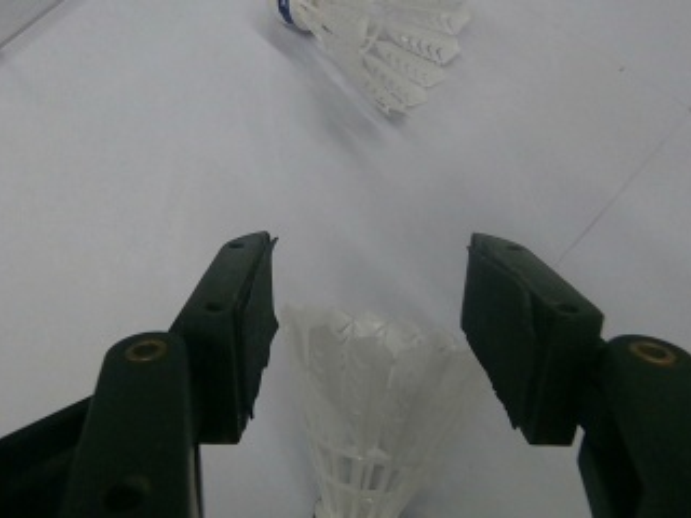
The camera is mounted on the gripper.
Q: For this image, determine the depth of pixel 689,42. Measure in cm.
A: 19.2cm.
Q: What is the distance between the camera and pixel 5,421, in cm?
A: 16.1cm.
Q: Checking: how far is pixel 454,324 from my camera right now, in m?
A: 0.164m.
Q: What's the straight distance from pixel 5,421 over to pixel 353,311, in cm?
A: 12.9cm.
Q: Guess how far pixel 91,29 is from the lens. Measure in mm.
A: 211mm.
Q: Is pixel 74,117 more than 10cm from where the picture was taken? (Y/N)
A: Y.
